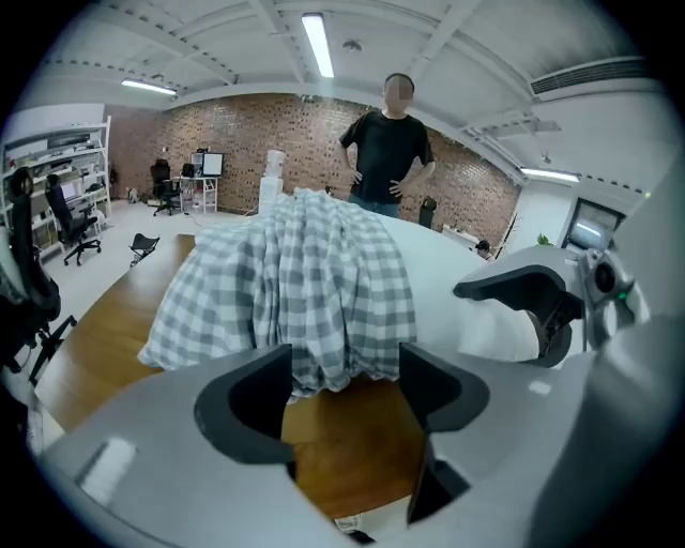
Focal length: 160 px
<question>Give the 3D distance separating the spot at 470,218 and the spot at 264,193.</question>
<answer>A string stretched from the spot at 470,218 to the spot at 264,193 would measure 4.23 m.</answer>
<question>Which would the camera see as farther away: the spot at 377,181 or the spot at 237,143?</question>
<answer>When the spot at 377,181 and the spot at 237,143 are compared by camera distance, the farther is the spot at 237,143.</answer>
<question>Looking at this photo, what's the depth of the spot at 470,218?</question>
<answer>Along the camera's viewing axis, the spot at 470,218 is 3.10 m out.</answer>
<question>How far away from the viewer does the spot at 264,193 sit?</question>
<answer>From where the picture was taken, the spot at 264,193 is about 2.38 m away.</answer>
